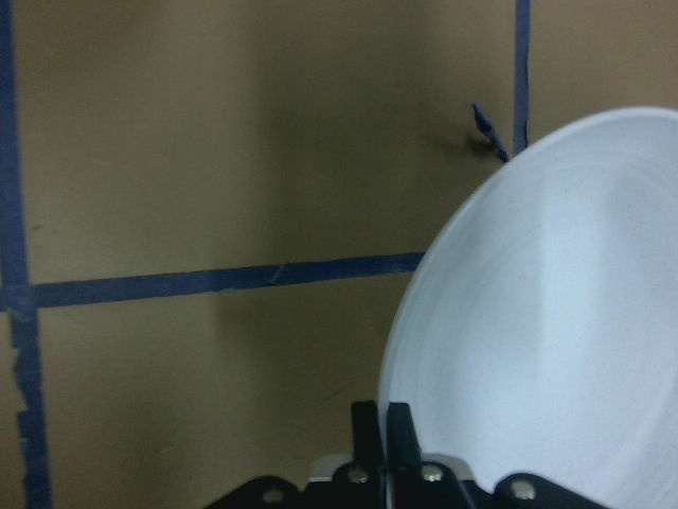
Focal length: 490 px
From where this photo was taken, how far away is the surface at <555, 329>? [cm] 20.1 centimeters
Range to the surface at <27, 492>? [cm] 19.3 centimeters
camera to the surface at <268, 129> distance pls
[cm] 21.2 centimeters
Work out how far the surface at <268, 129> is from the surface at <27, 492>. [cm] 17.6 centimeters
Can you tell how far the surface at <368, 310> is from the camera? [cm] 23.5 centimeters
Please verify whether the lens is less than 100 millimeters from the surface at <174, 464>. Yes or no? No
